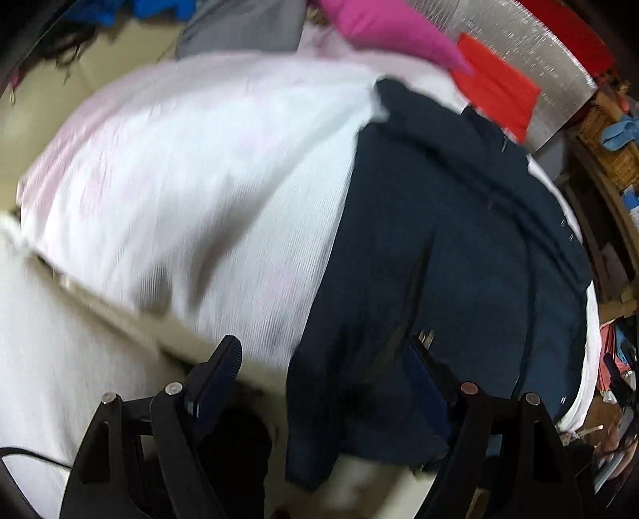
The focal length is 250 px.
Query: Range to the dark navy garment at (x=439, y=260)?
A: 17.3 cm B: 48.5 cm C: 28.9 cm D: 81.3 cm
Result: A
Query: Range to the surface at (x=272, y=180)?
A: 18.0 cm B: 25.3 cm
Result: A
Query: Range to the surface at (x=159, y=258)?
A: 7.2 cm B: 26.0 cm C: 13.6 cm
Result: C
Query: Range to the surface at (x=416, y=231)?
A: 17.8 cm B: 10.3 cm
Result: A
Query: Range to the surface at (x=362, y=185)?
A: 18.9 cm B: 13.0 cm C: 6.1 cm D: 8.9 cm
Result: A
Query: Range to the surface at (x=234, y=203)?
A: 51.8 cm B: 91.6 cm C: 29.2 cm D: 16.5 cm
Result: D
